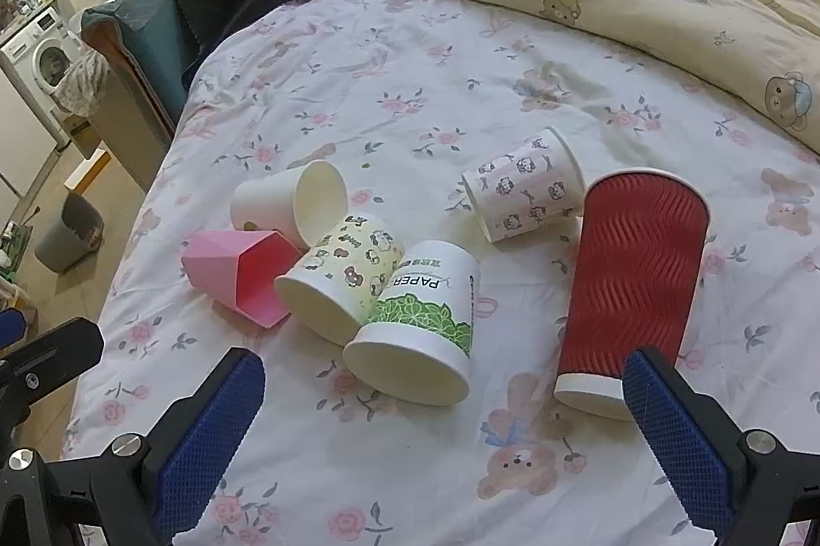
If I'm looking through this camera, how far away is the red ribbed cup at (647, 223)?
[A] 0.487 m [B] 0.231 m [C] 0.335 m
B
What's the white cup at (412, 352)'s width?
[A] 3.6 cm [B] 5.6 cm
B
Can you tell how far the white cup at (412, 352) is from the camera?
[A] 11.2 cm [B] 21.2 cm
B
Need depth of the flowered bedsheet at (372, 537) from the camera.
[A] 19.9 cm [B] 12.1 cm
A
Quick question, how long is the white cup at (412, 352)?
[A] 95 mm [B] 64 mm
A
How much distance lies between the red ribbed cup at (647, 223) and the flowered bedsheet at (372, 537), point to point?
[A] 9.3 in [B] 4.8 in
A
